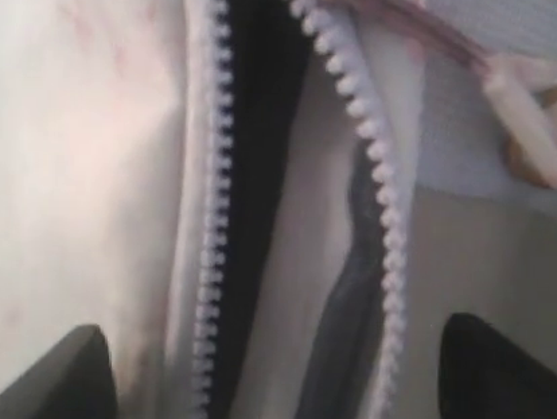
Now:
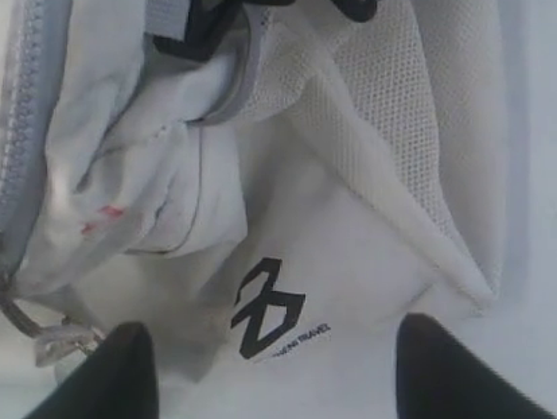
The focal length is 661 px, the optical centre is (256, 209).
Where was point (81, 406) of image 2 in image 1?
on the gripper
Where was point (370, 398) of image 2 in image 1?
out of view
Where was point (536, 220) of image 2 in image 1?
out of view
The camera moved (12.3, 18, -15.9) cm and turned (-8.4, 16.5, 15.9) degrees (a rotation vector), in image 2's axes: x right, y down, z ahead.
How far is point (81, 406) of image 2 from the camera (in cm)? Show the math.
Same point in image 1: it moves with the camera, so can't triangulate
Depth ~ 8.9 cm
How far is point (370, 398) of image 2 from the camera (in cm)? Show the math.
Same point in image 1: out of view, so can't triangulate
Depth ~ 28.6 cm
